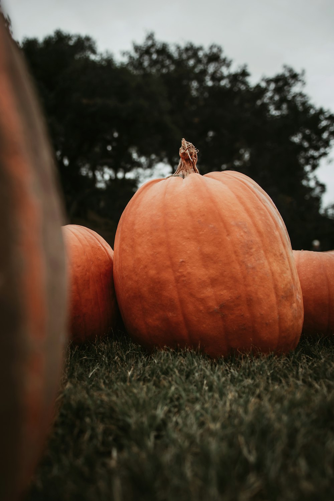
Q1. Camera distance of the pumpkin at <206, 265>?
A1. 817 mm.

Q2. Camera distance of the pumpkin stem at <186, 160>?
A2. 979 mm.

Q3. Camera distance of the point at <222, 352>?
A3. 828 mm.

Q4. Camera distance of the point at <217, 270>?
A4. 813 mm.

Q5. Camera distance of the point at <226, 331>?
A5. 815 mm.

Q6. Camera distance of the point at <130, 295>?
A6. 870 mm.

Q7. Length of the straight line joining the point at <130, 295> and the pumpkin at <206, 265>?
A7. 165 mm.

